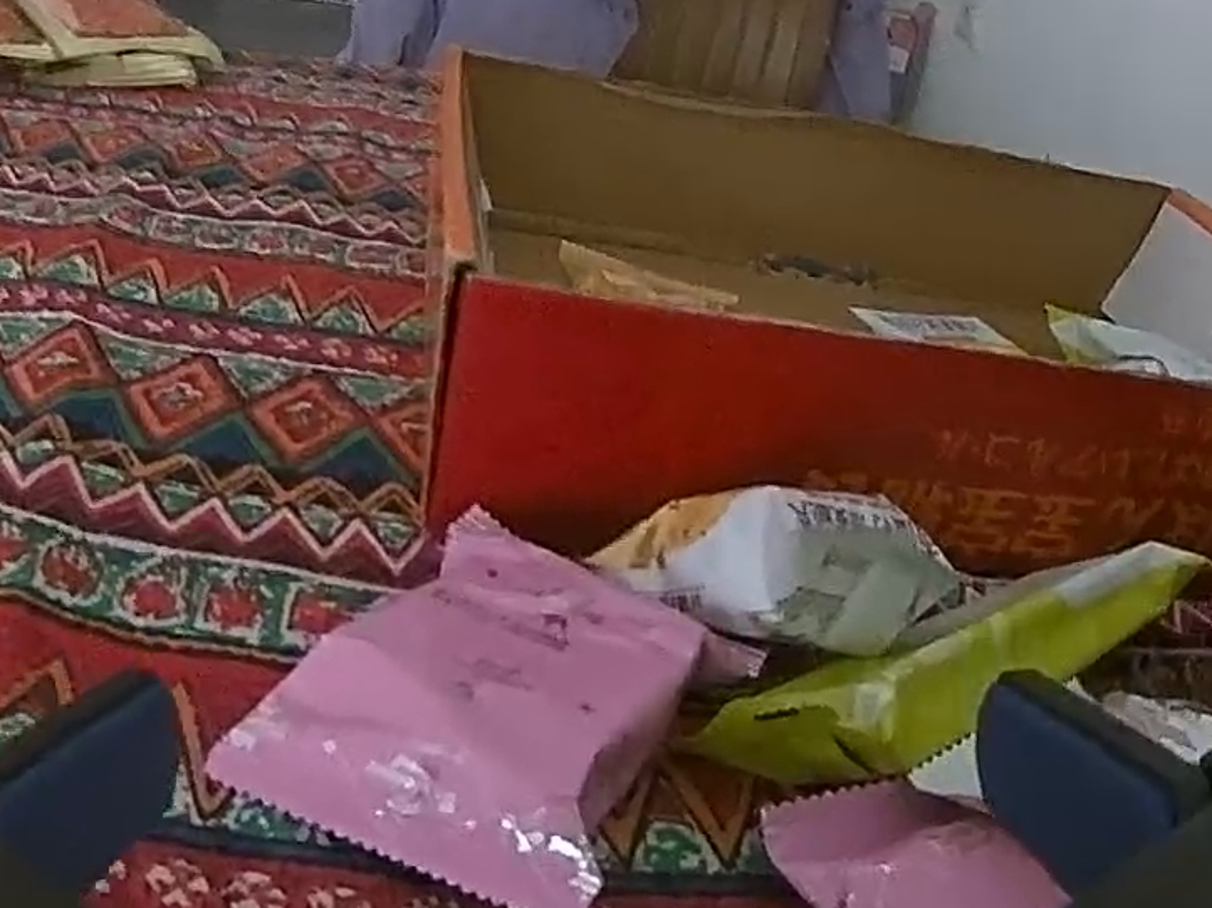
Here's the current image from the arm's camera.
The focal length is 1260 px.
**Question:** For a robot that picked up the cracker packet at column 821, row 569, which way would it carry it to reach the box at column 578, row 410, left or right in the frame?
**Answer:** left

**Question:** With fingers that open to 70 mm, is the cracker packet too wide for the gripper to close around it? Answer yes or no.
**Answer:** no

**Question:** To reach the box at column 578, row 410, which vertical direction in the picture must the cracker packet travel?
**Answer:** up

